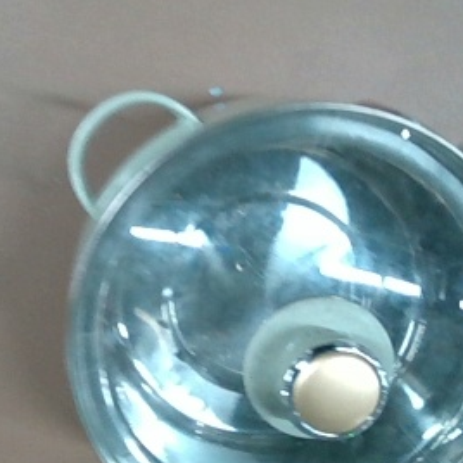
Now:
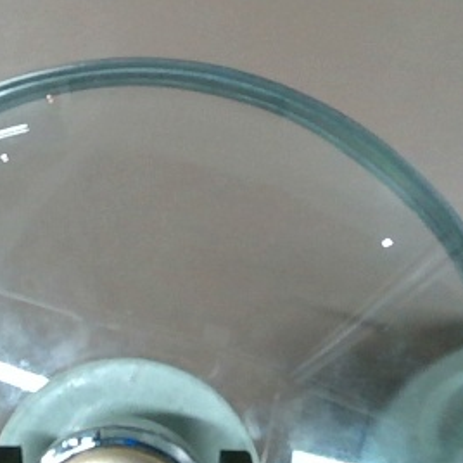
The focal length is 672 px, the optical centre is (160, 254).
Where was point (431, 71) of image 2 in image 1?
out of view
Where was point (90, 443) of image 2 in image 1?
moved
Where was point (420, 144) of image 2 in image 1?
out of view
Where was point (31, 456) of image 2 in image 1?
moved
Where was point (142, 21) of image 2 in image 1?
out of view
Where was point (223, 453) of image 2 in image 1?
on the gripper
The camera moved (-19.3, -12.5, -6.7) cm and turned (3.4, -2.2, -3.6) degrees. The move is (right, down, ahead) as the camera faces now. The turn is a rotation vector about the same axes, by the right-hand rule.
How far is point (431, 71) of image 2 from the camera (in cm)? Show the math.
Same point in image 1: out of view, so can't triangulate
Depth ~ 48.6 cm
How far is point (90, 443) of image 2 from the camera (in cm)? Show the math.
Same point in image 1: it moved, so can't triangulate
Depth ~ 13.9 cm
